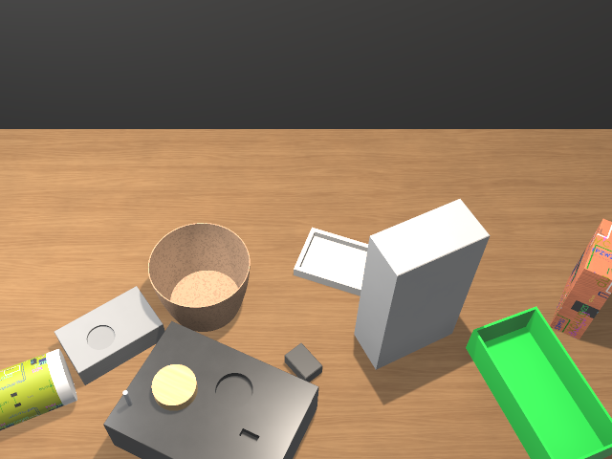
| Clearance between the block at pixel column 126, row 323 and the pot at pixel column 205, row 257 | 14 mm |
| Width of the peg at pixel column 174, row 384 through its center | 50 mm |
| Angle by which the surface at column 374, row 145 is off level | 0° |
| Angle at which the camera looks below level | 54° |
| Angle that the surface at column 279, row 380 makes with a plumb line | 90° |
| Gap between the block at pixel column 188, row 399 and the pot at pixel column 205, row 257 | 13 mm |
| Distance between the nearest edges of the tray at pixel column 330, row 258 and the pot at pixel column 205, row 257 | 71 mm |
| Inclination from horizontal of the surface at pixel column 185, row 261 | 77° |
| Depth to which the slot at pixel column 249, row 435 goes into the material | 10 mm |
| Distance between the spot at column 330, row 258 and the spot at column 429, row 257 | 273 mm |
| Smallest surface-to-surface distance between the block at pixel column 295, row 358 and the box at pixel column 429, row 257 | 62 mm |
